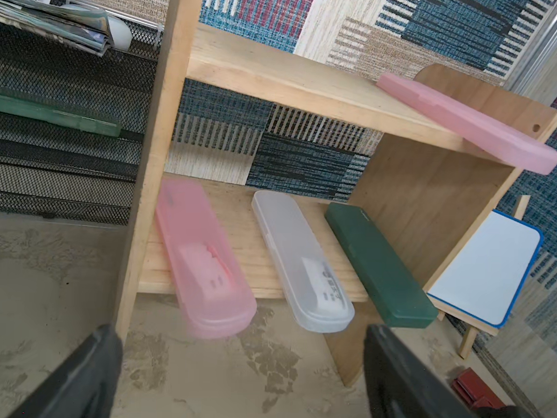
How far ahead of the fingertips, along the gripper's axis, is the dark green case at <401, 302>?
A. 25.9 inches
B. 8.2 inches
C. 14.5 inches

B. 8.2 inches

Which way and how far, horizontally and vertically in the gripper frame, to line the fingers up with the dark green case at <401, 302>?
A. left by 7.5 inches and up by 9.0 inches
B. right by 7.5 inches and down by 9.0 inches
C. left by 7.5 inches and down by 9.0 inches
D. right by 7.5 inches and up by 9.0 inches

B. right by 7.5 inches and down by 9.0 inches

